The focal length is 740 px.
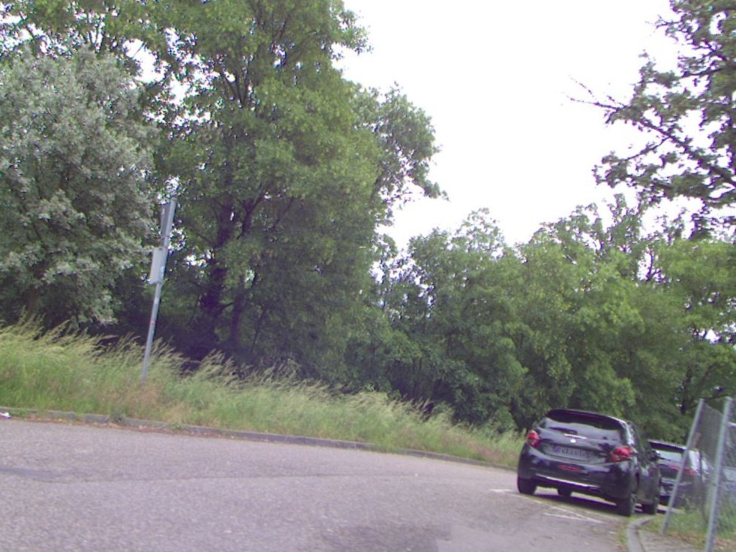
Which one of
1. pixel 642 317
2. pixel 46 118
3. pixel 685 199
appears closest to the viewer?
pixel 685 199

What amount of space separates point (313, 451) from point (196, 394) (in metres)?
2.17

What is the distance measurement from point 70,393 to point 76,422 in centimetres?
67

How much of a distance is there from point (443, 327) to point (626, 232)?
35576mm

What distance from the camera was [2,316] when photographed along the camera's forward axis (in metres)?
20.3

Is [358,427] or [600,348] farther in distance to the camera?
[600,348]

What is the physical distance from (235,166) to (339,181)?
9.27ft

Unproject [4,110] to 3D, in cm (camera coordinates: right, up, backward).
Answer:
(-706, 310, -1405)

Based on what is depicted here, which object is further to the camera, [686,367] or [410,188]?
[410,188]

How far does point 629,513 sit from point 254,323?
55.9 feet

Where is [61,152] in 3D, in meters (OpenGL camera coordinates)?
(-5.75, 2.24, -13.63)

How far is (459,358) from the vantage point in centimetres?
3719

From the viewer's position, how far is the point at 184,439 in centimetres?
1014

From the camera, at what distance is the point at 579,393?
39.7 meters

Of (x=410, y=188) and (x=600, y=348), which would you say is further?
(x=410, y=188)

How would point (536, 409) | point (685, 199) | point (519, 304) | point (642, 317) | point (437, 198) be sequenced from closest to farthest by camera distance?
point (685, 199) < point (536, 409) < point (519, 304) < point (642, 317) < point (437, 198)

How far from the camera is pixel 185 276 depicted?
20606 mm

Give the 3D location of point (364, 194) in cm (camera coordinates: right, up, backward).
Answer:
(-9, 193, -1857)

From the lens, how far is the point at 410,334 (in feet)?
115

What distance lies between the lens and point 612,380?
39.0m

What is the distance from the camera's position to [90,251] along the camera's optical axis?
48.6ft

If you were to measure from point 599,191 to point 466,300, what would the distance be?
2460cm

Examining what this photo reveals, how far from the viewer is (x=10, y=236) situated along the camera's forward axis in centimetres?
1475
